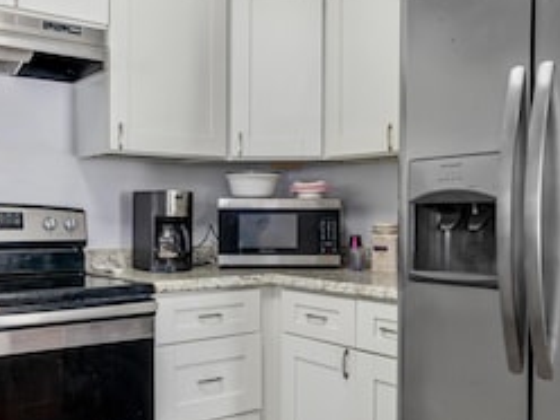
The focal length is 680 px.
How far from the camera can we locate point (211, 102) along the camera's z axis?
2.88m

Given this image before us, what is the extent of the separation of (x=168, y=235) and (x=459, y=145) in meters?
1.33

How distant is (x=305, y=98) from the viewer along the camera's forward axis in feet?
9.58

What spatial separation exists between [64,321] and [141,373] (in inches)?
14.0

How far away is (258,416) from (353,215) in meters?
1.03

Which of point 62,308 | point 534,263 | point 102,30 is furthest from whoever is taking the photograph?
point 102,30

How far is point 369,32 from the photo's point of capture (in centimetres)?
273

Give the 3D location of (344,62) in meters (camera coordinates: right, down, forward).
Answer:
(0.26, -0.61, 2.83)

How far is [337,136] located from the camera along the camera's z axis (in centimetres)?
286

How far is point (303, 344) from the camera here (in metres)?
2.52

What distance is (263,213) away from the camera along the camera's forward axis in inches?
114

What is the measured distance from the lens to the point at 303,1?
292cm

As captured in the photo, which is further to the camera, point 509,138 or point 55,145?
point 55,145

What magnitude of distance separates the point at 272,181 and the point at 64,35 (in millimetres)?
1098

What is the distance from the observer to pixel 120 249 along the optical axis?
292 cm

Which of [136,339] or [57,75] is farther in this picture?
[57,75]

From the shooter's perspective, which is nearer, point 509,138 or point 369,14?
point 509,138

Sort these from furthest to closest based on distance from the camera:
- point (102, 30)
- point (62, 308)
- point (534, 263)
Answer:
point (102, 30), point (62, 308), point (534, 263)

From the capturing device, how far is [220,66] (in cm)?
291

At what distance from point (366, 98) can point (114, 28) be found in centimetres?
103

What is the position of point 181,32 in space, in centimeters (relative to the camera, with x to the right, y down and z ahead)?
(-41, -73, 278)

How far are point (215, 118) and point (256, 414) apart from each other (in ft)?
4.05

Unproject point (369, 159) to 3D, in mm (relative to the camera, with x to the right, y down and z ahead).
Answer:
(381, -222, 2990)
